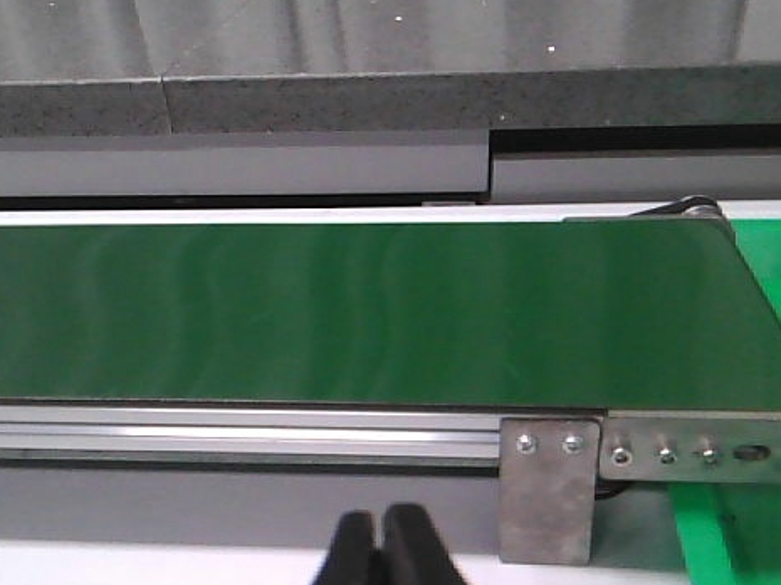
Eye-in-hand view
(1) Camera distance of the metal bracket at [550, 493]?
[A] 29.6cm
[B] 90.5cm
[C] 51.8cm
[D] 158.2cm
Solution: [A] 29.6cm
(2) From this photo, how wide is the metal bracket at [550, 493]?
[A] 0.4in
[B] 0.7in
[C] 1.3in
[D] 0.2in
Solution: [C] 1.3in
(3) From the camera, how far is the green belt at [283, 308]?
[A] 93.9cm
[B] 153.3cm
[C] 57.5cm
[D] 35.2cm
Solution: [D] 35.2cm
